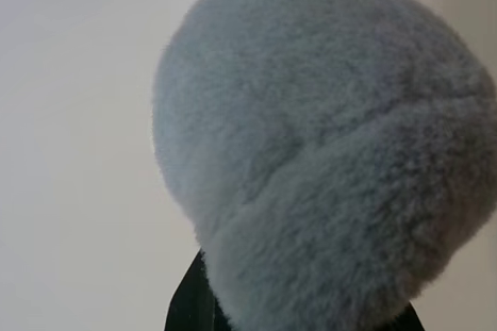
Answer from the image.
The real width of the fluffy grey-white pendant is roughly 5.9 centimeters.
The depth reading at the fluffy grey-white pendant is 5.7 centimeters.
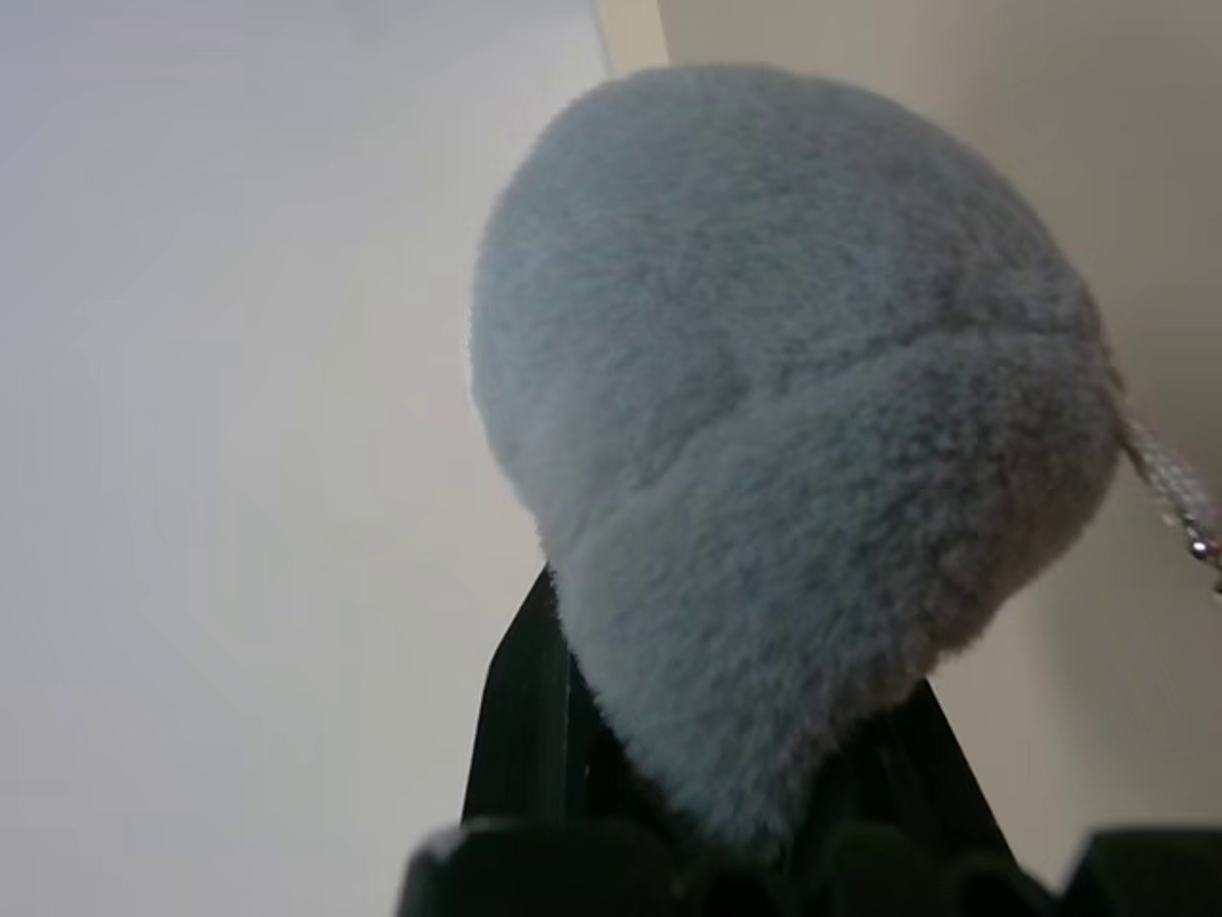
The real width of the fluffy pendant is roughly 6.1 centimeters.
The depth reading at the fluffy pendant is 5.7 centimeters.
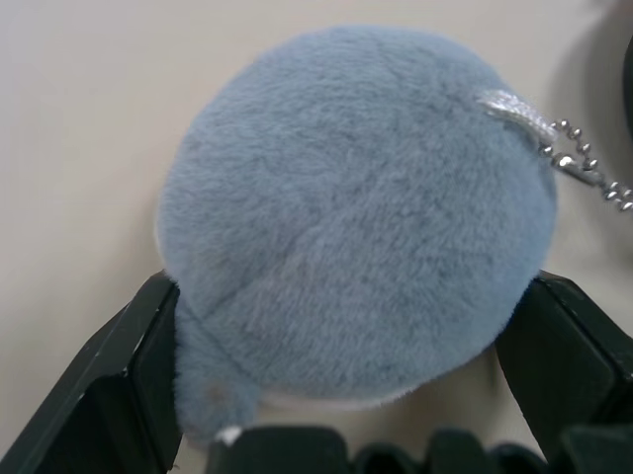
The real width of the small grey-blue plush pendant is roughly 7.6 centimeters.
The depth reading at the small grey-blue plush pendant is 6.5 centimeters.
